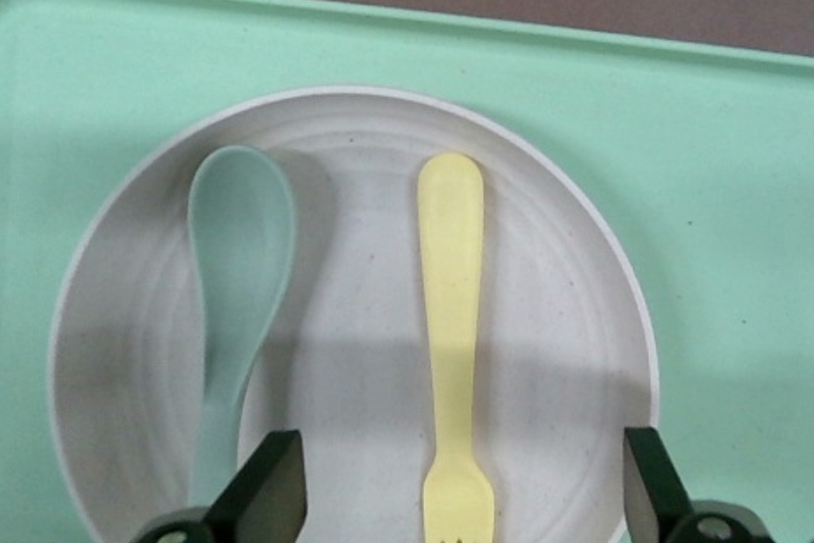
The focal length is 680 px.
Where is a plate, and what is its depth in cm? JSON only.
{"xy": [565, 338], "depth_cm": 24.1}
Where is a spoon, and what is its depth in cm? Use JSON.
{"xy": [241, 197], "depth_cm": 22.2}
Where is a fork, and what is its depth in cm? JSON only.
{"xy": [459, 505], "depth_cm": 23.8}
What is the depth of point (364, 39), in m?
0.238
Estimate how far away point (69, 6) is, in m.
0.239
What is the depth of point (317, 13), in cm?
23.4
